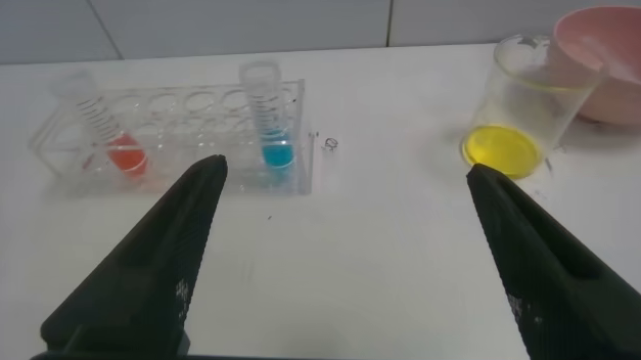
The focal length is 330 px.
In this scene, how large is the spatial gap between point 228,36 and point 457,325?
451 millimetres

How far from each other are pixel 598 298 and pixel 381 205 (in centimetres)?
23.8

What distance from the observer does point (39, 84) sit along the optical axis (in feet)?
1.597

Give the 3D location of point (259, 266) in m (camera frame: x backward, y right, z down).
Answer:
(-0.278, -0.052, 0.073)

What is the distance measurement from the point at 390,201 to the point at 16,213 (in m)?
0.380

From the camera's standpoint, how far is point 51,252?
304 mm

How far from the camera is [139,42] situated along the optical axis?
48.3cm

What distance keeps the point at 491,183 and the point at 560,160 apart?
11.38 inches

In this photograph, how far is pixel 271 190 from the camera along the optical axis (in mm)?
327

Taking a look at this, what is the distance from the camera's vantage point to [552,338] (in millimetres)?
76

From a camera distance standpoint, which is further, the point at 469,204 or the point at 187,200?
the point at 469,204

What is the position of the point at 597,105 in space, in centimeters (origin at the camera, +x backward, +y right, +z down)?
(-31.8, 26.6, -7.1)

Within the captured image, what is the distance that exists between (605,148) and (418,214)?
212mm

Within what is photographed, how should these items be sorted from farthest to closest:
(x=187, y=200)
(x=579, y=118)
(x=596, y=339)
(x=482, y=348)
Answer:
(x=579, y=118), (x=482, y=348), (x=187, y=200), (x=596, y=339)

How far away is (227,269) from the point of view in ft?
0.913

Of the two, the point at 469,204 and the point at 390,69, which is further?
the point at 390,69

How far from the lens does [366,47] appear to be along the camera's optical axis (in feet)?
1.570

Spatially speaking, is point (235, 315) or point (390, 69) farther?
point (390, 69)

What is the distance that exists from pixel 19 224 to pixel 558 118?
50.4 centimetres

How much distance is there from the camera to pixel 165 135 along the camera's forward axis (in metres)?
0.316

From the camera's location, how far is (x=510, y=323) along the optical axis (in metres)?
0.237

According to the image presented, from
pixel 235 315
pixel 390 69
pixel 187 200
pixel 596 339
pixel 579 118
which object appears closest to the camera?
pixel 596 339

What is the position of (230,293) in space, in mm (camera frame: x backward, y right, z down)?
(-265, -72, 91)
